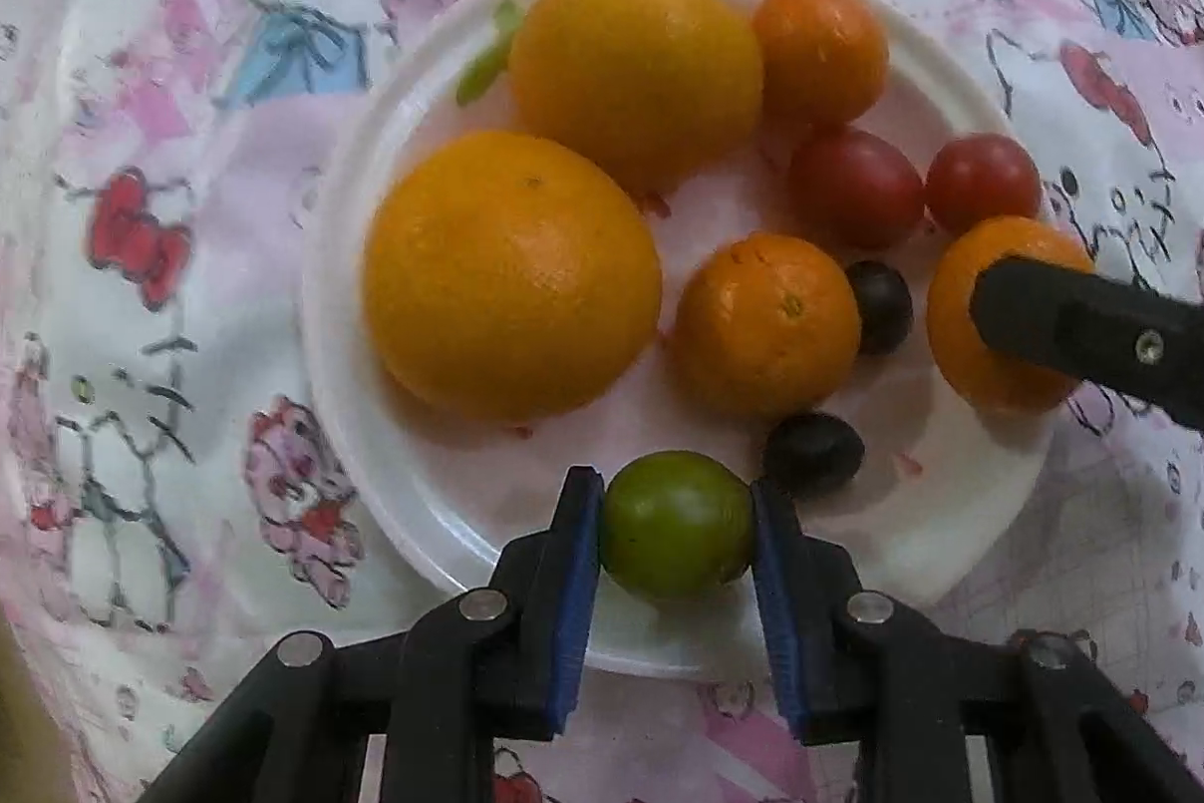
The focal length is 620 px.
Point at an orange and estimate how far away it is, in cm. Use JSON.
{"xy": [510, 268], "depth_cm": 10.7}
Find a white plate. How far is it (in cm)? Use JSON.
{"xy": [450, 489], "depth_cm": 12.8}
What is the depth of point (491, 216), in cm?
10.8
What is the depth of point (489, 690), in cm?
6.5
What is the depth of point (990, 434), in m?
0.142
